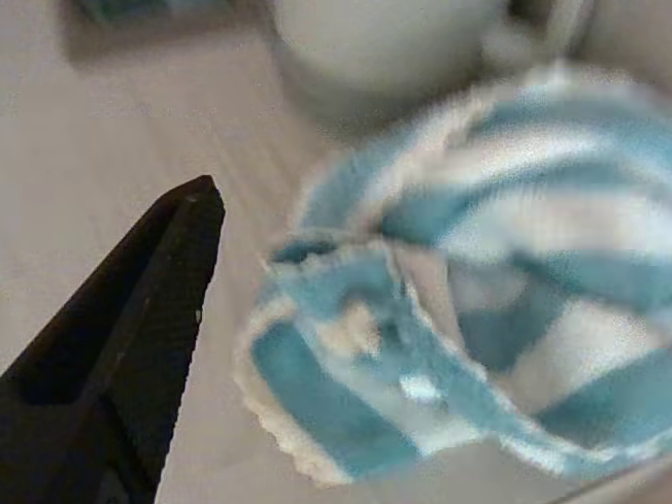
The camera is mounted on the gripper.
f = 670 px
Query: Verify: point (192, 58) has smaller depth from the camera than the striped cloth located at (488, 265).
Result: no
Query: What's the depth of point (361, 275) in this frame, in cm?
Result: Depth: 26.0 cm.
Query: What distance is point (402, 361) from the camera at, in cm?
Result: About 28.6 cm.
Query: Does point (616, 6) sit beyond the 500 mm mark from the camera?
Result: no
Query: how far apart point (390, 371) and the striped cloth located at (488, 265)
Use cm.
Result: Straight line: 6.6 cm.
